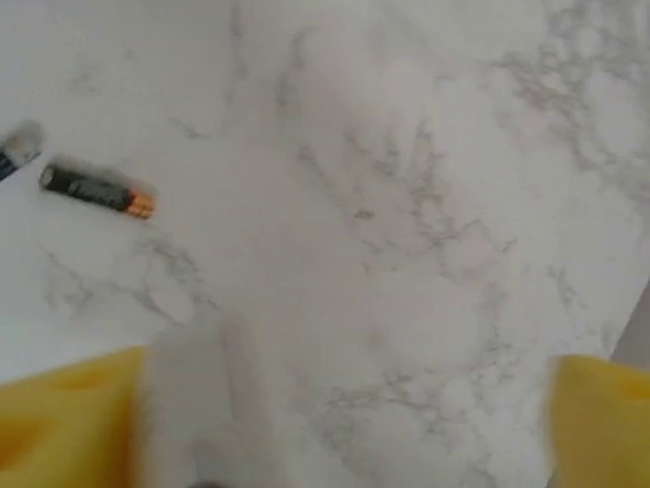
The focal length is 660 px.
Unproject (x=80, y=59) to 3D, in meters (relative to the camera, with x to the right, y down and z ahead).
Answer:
(-0.089, -0.067, 0.237)

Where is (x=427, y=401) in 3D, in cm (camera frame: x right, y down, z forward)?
(7.1, 10.7, 46.3)

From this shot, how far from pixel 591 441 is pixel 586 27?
0.43 m

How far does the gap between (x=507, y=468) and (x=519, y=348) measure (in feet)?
0.41

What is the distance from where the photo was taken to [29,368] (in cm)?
26.9

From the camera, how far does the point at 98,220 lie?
265 millimetres

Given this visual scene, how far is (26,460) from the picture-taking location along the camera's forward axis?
0.07 meters

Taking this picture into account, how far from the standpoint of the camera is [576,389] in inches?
3.34

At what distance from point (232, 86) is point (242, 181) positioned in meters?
0.04

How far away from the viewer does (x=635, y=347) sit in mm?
703

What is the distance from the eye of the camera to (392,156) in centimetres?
35.8

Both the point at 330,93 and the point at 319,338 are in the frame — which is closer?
the point at 330,93

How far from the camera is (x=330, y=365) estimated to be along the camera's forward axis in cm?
38.4

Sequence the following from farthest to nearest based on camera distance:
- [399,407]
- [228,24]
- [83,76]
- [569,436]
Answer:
1. [399,407]
2. [228,24]
3. [83,76]
4. [569,436]

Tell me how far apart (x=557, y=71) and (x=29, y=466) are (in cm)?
43.5

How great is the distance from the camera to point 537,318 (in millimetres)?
530

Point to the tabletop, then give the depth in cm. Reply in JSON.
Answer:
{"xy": [409, 31], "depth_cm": 33.5}
